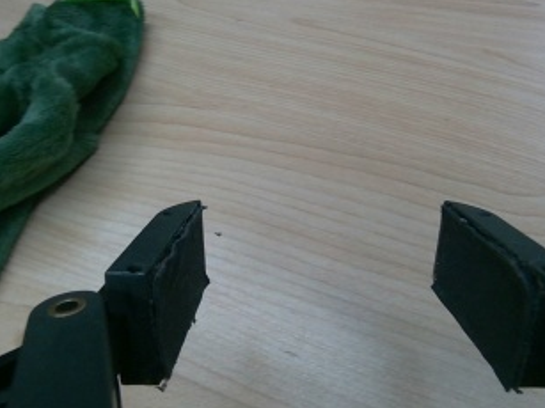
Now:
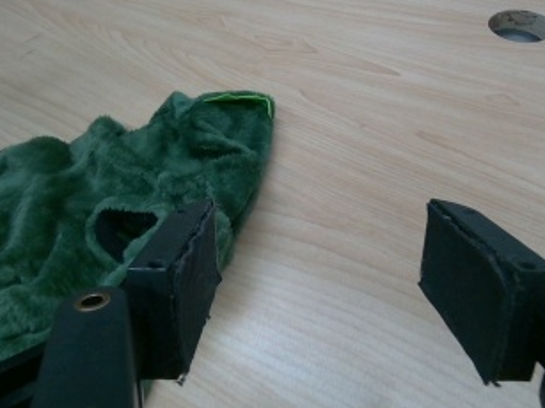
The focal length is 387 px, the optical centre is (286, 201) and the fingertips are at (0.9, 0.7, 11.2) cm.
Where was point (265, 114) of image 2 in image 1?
[130, 11]
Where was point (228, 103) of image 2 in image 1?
[87, 2]
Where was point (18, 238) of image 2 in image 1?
out of view
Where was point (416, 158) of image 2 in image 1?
[291, 41]
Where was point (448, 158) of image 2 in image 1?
[323, 37]
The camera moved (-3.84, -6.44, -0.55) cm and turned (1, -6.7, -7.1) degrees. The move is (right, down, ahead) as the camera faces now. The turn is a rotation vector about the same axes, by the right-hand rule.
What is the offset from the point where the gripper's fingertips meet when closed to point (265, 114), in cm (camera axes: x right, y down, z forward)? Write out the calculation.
Match in image 1: (130, 11)
Lens distortion: small
Corrected for the turn = (130, 11) rotated by (-1, 6.7, 7.1) degrees = (204, 12)
Shift in y = 12 - 114 = -102 px
Pixels from centre = 12 - 201 = -189 px
Depth = (focal length × move down - pixels from centre × move ahead) / shift = (387 × (-6.44) - (-189) × (-0.55)) / (-102) = (-2492.28 - 103.95) / (-102) = -2596.23 / (-102) = 25.5 cm
Right of the camera = (x - centre x) × depth / focal length = (265 - 286) × 25.5 / 387 = -1.4 cm
Down from the camera = (y - centre y) × depth / focal length = (114 - 201) × 25.5 / 387 = -5.7 cm
Offset = (right, down, depth) - fingertips = (-1.4, -5.7, 25.5) - (0.9, 0.7, 11.2) = (-2.3, -6.4, 14.3) cm
Between the fingers? no
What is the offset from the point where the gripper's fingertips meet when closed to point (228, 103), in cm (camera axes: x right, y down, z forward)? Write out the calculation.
Match in image 1: (87, 2)
Lens distortion: small
Corrected for the turn = (87, 2) rotated by (-1, 6.7, 7.1) degrees = (166, 0)
Shift in y = 0 - 103 = -103 px
Pixels from centre = 0 - 201 = -201 px
Depth = (focal length × move down - pixels from centre × move ahead) / shift = (387 × (-6.44) - (-201) × (-0.55)) / (-103) = (-2492.28 - 110.55) / (-103) = -2602.83 / (-103) = 25.3 cm
Right of the camera = (x - centre x) × depth / focal length = (228 - 286) × 25.3 / 387 = -3.8 cm
Down from the camera = (y - centre y) × depth / focal length = (103 - 201) × 25.3 / 387 = -6.4 cm
Offset = (right, down, depth) - fingertips = (-3.8, -6.4, 25.3) - (0.9, 0.7, 11.2) = (-4.7, -7.1, 14.1) cm
Between the fingers? no
